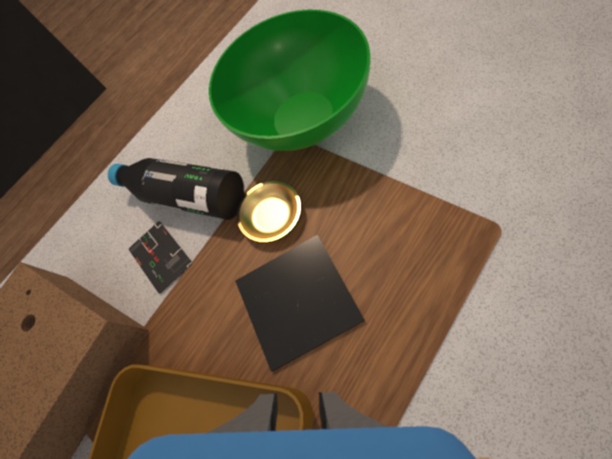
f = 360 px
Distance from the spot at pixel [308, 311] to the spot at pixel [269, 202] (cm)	14.3 cm
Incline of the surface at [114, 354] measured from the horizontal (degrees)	90°
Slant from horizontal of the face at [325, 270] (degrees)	0°
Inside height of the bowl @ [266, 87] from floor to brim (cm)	8.0 cm
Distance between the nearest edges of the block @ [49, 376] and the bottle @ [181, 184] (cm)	12.8 cm
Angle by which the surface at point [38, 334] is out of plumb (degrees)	90°
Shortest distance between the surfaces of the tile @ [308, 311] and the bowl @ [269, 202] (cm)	1.8 cm
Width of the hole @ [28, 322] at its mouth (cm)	1.8 cm
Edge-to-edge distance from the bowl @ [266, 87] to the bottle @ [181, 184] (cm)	3.6 cm
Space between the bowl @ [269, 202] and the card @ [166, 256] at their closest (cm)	7.5 cm
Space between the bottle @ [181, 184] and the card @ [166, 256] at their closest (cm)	2.2 cm
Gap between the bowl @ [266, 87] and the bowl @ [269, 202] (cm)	3.7 cm
